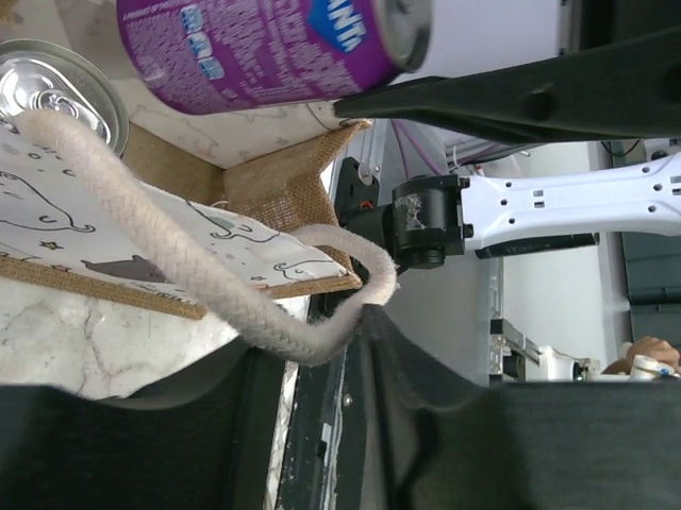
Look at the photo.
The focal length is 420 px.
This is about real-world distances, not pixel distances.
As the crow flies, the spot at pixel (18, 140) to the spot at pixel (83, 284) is 16 centimeters.
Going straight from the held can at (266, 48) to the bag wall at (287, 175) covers 13 centimeters.
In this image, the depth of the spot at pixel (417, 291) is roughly 62 centimeters.
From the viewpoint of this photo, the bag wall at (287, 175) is 26 centimeters away.
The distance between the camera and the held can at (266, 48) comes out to 14 centimeters.
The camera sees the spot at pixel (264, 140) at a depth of 30 centimeters.
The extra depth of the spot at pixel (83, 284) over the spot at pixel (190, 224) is 8 centimeters.
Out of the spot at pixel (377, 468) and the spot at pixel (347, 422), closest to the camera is the spot at pixel (377, 468).
